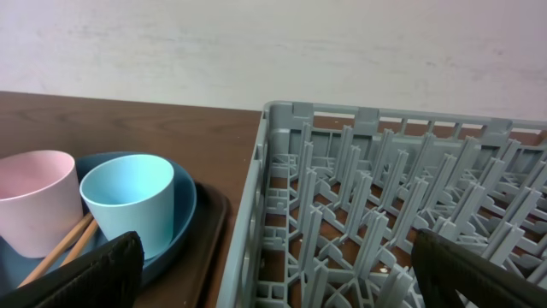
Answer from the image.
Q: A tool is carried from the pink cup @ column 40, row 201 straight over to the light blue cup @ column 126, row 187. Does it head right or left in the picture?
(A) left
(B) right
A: (B)
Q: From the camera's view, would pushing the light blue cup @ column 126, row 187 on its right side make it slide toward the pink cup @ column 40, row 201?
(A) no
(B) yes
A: (B)
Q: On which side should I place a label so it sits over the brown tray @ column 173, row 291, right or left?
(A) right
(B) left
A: (B)
